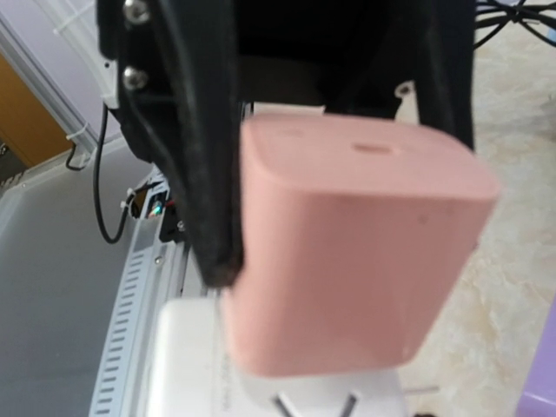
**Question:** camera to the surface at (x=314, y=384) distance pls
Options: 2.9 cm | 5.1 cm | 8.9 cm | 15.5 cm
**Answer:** 8.9 cm

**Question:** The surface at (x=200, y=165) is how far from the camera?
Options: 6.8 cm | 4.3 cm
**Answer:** 6.8 cm

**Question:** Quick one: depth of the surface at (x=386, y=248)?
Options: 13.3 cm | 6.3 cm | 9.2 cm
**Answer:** 6.3 cm

